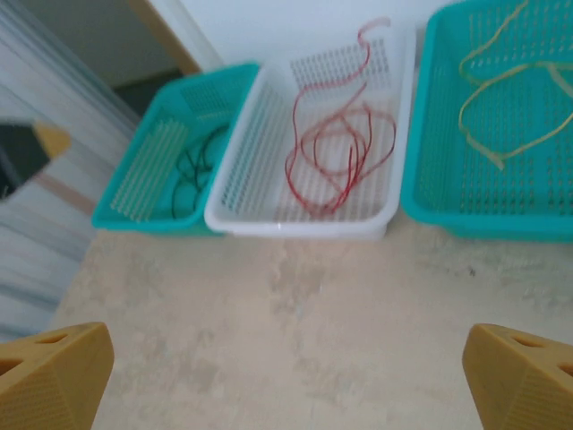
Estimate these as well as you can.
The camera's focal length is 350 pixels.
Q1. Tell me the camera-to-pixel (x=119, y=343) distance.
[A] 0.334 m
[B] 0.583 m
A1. [B]

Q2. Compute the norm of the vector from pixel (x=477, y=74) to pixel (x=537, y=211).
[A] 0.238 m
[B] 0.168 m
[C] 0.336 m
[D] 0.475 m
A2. [A]

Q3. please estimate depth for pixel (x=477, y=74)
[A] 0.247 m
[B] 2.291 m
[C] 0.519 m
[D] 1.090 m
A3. [C]

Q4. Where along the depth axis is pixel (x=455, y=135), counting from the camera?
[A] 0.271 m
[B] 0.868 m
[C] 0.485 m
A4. [C]

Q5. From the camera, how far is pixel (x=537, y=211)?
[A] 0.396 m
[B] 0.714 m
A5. [A]

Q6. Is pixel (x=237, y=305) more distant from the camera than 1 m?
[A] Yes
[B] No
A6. [B]

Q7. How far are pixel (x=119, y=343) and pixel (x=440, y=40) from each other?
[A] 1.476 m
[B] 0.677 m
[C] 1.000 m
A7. [B]

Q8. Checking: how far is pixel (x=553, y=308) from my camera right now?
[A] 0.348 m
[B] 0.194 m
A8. [A]

